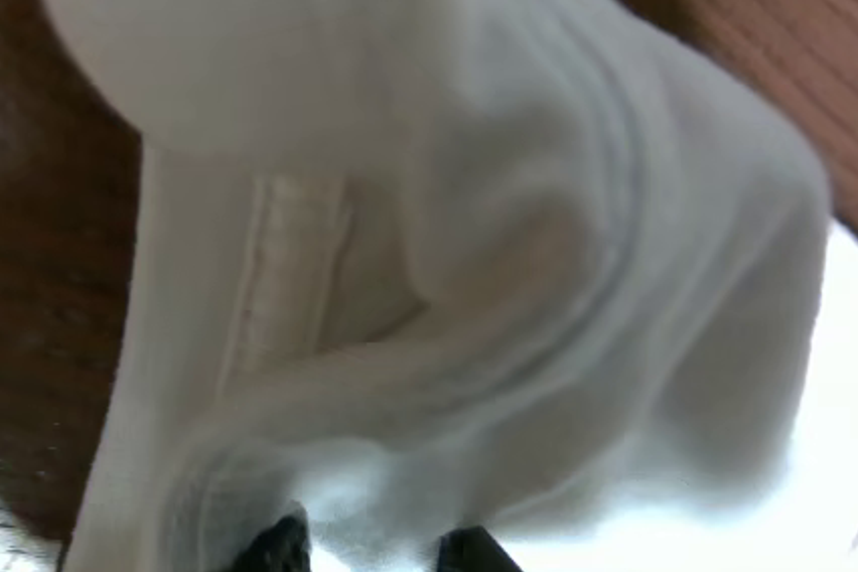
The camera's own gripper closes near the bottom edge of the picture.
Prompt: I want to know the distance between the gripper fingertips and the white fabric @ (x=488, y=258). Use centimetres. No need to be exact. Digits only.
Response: 5

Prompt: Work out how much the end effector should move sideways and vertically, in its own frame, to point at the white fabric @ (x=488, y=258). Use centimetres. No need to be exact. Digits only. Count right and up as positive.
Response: 2, 4

